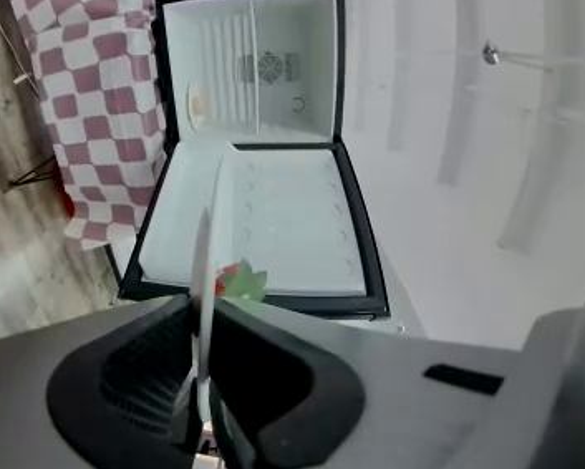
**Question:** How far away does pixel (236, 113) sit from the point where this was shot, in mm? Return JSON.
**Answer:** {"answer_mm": 753}

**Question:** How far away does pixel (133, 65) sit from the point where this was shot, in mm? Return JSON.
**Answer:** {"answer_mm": 377}

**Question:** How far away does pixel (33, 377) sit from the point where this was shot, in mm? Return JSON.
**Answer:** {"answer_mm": 39}

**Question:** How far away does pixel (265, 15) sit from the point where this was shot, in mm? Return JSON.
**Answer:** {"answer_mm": 581}

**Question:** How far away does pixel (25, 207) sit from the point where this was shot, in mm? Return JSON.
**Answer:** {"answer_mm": 657}

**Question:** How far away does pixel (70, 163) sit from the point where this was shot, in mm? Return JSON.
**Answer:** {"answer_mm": 481}

